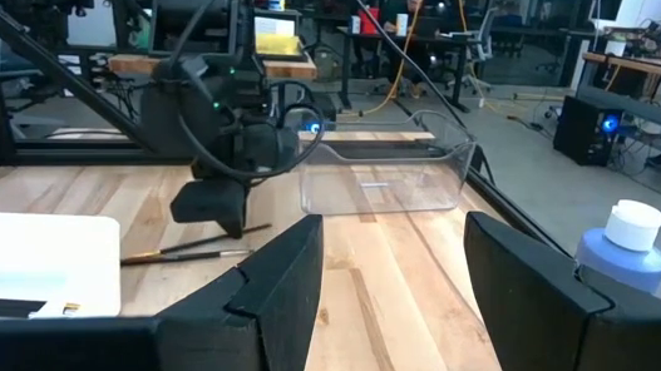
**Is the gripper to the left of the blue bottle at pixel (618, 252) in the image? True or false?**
True

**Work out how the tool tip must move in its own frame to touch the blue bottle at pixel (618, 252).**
5.9 in right / 3.3 in down / 5.0 in forward

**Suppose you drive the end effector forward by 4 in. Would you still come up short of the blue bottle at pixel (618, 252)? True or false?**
True

